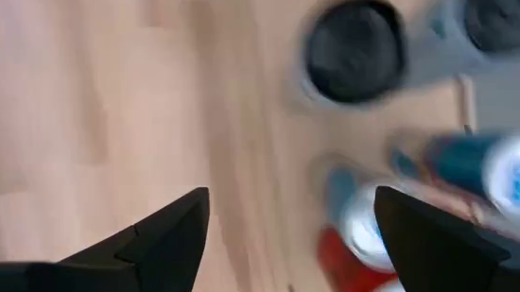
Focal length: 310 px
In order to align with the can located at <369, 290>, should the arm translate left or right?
Right
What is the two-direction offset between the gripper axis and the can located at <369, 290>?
Right 0.057 m, then down 0.106 m
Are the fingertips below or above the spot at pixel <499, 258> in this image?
Above
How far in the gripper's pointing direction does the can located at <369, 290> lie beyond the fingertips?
0.060 m
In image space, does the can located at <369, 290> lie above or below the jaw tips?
Below
